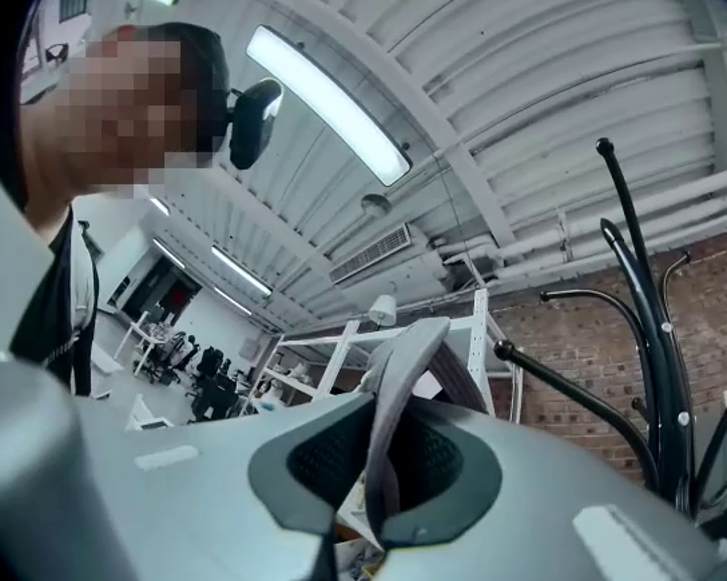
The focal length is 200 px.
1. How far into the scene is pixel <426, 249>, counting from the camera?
About 1.60 m from the camera.
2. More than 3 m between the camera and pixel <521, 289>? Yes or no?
no
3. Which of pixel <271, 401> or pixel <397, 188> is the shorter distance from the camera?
pixel <397, 188>
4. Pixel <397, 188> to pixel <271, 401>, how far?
Around 2.66 m.
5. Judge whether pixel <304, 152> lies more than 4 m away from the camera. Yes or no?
no
